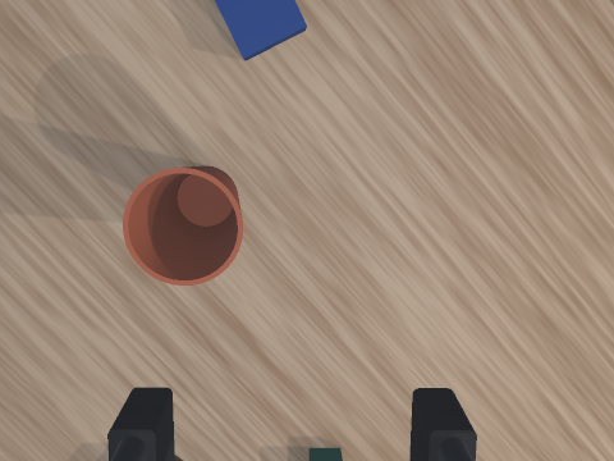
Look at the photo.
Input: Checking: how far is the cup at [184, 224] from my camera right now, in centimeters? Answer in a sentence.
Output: The depth of the cup at [184, 224] is 45.4 cm.
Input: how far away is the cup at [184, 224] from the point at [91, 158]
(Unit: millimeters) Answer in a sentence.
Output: The segment joining the point at [91, 158] and the cup at [184, 224] has a length of 82 mm.
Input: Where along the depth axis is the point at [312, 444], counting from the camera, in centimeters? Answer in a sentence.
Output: The point at [312, 444] appears at a camera distance of 50.9 cm.
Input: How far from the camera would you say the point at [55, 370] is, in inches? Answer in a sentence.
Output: The range from the camera to the point at [55, 370] is 19.3 in.
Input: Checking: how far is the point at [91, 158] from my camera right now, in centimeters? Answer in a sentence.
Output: Measured from the camera, the point at [91, 158] is 46.0 cm away.
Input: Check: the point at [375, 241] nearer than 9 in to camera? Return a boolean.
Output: False
